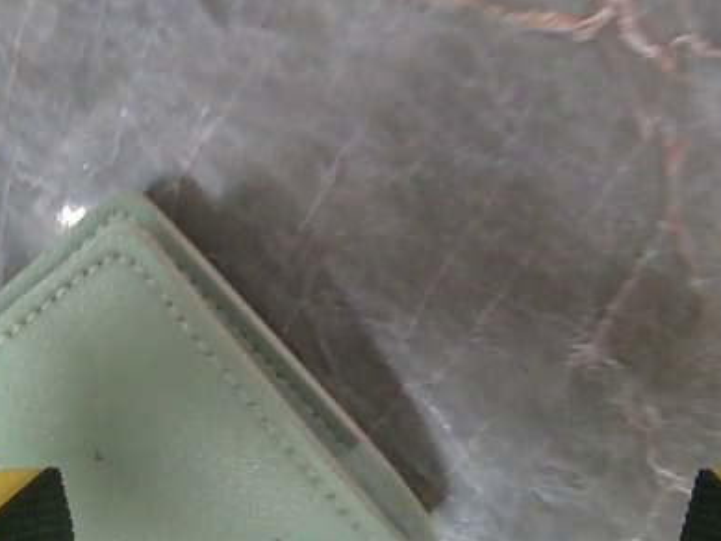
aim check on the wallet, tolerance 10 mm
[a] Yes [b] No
[b]
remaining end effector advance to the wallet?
9 mm
